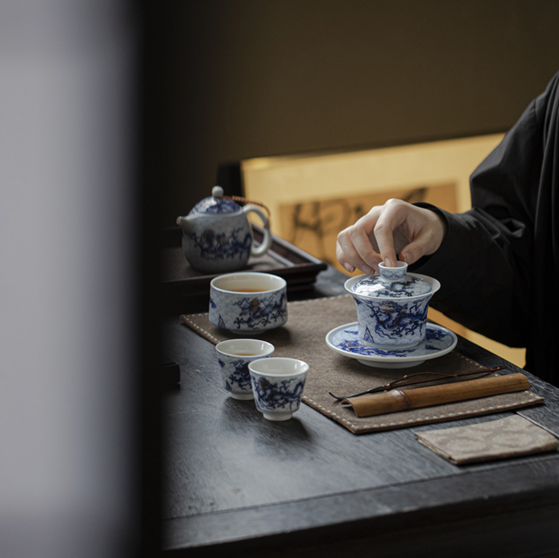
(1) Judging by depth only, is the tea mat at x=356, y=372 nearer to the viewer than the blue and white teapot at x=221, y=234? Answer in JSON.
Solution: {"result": true}
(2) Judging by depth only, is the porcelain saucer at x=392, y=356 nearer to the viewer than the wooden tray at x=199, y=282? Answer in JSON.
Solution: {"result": true}
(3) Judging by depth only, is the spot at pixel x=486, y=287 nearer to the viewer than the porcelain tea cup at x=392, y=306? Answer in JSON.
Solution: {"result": false}
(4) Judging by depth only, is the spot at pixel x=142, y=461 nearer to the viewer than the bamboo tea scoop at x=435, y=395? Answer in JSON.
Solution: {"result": true}
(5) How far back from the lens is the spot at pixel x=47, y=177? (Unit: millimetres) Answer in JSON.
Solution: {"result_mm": 819}
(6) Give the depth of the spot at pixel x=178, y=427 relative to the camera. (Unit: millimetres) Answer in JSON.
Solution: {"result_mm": 808}
